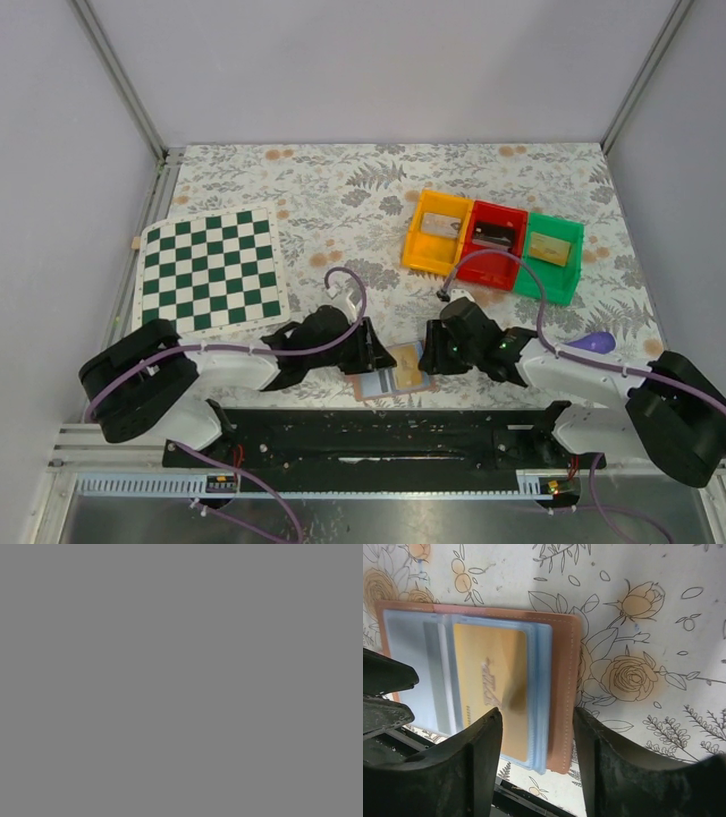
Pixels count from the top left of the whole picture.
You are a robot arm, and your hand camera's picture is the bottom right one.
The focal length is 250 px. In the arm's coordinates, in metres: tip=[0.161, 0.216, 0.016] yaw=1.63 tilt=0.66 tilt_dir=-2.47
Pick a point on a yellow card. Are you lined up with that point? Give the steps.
Yellow card: at (489, 685)
Going straight down, the gripper lands at: (537, 712)
Gap right in the picture ≈ -0.033 m
Gap up in the picture ≈ 0.013 m
Picture right, in the arm's axes = (cos(yaw), sin(yaw)) = (cos(1.63), sin(1.63)) = (-0.059, 0.998)
Picture up, in the arm's axes = (-sin(yaw), cos(yaw)) = (-0.998, -0.059)
Move = gap right × picture right + gap up × picture up = -0.033 × (-0.059, 0.998) + 0.013 × (-0.998, -0.059) = (-0.011, -0.034) m
Target = tip + move = (0.161, 0.216) + (-0.011, -0.034) = (0.150, 0.182) m
Distance to move = √((-0.011)² + (-0.034)²) = 0.036 m
Lined up (within 0.02 m)? 0.036 ≥ 0.02, so no
